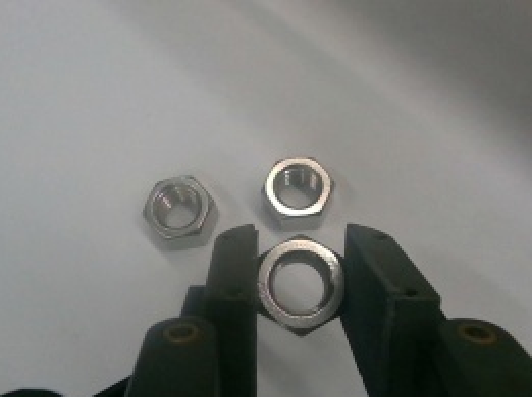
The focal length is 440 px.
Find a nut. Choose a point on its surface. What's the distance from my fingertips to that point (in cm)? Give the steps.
Where the fingertips would meet: at (295, 269), depth ≈ 11.2 cm
Nut: at (180, 212), depth ≈ 15.0 cm
Ahead = object depth - fingertip depth = 15.0 - 11.2 = 3.8 cm
Right of the fingertips ≈ -3.6 cm
Down from the fingertips ≈ -1.7 cm
Distance = sqrt(ahead^2 + right^2 + down^2) = sqrt(3.8^2 + (-3.6)^2 + (-1.7)^2) = 5.5 cm
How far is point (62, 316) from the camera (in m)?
0.14
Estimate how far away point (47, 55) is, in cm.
17.7
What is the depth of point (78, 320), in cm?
14.3
